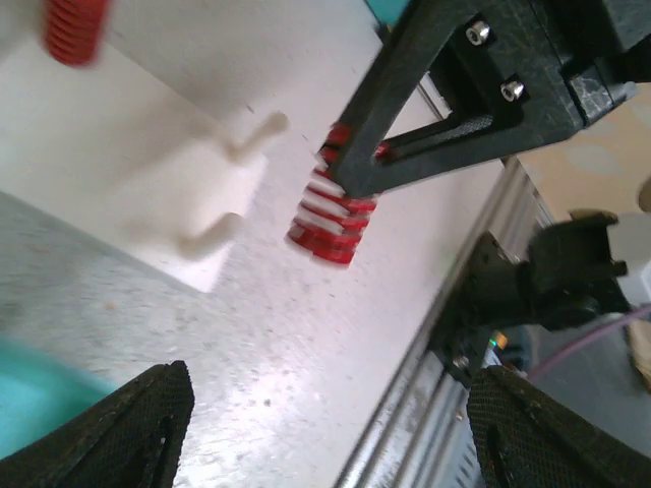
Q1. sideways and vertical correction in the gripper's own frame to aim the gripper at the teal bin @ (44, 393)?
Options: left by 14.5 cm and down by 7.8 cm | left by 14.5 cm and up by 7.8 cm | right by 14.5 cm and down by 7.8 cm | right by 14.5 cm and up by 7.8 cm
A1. left by 14.5 cm and down by 7.8 cm

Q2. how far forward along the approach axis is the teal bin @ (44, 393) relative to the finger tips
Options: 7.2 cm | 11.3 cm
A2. 7.2 cm

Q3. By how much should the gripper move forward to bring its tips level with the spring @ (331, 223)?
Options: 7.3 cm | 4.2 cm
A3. 7.3 cm

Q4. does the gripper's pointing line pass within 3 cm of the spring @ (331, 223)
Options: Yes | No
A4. Yes

